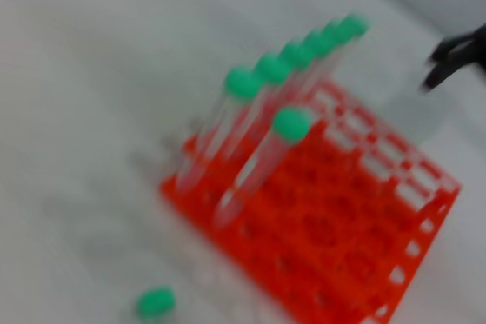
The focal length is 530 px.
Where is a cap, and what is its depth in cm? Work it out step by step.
Position in the image: (272, 68)
Edges: (260, 60), (286, 78)
Size in pixels = √((286 − 260)² + (78 − 60)²) = 32 px
True size ≈ 2.2 cm
Depth = focal length × true size / size in pixels = 530 × 2.2 / 32 = 36.4 cm
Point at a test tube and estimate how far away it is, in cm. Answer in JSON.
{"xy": [156, 302], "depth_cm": 33.2}
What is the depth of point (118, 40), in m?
0.501
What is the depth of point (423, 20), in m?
0.851
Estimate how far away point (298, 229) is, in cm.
36.5
